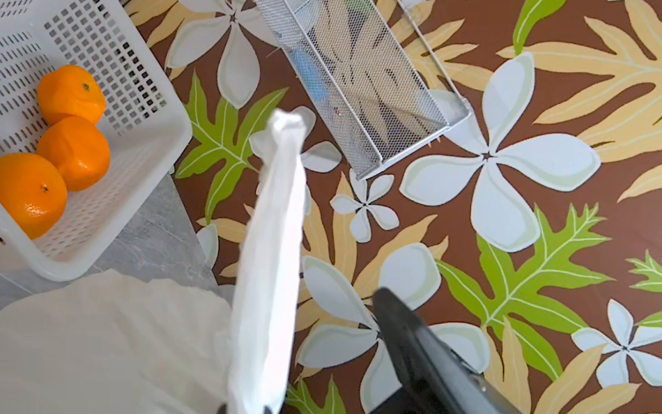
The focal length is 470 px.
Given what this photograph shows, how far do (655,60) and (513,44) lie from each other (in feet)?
0.472

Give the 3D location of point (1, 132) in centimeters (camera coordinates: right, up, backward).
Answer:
(-33.5, 7.0, -42.0)

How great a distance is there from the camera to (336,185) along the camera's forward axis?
2.330ft

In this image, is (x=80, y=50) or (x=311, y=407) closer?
(x=80, y=50)

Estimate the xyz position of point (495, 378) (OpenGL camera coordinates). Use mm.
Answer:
(207, -208, -690)

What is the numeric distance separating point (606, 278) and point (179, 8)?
2.297ft

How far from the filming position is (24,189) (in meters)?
0.364

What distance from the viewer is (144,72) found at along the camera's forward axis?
568 millimetres

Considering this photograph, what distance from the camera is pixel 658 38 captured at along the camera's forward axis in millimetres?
602

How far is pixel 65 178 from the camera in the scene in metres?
0.440

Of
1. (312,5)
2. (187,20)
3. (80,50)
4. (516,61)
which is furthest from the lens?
(187,20)

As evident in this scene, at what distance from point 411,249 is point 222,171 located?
31.1cm

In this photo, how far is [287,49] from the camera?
0.602 m

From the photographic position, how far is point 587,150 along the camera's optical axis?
2.071 feet

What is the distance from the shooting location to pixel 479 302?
2.242 ft

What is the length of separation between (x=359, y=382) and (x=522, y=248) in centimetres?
29.1

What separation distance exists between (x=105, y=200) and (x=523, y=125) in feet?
1.684

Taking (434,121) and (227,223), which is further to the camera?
(227,223)

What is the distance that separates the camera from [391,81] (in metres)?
0.673

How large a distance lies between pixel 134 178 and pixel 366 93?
35.5cm

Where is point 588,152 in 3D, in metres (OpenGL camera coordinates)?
(0.299, 0.064, -0.631)

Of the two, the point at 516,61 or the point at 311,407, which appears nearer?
the point at 516,61

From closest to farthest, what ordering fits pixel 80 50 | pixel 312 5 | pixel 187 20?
pixel 80 50 < pixel 312 5 < pixel 187 20
